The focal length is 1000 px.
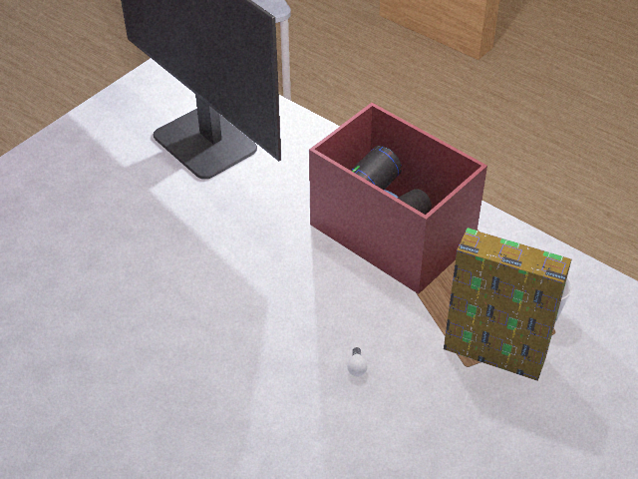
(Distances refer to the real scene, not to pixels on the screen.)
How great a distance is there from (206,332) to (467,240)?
566 millimetres

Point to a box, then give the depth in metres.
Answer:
(504, 302), 1.794 metres

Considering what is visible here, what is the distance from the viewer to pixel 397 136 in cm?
213.0

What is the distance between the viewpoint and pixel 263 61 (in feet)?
6.460

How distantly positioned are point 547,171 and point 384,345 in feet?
5.823

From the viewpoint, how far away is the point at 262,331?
199.6 cm

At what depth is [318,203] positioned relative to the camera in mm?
2123

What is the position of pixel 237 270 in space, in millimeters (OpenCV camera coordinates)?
(-171, 66, 2107)

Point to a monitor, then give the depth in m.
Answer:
(218, 74), 2.146 m

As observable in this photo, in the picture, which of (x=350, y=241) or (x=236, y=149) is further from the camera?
(x=236, y=149)

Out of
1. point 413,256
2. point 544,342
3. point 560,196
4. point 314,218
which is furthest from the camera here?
point 560,196

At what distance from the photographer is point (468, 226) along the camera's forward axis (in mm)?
2081

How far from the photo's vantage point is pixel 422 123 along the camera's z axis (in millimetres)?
3729

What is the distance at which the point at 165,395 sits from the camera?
6.210ft

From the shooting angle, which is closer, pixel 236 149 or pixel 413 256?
pixel 413 256

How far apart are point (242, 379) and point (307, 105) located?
2045 mm

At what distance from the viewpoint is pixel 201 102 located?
7.559ft

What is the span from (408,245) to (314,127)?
0.553 meters

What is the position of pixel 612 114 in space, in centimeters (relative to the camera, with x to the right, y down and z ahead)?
(110.0, -46.9, 375.8)
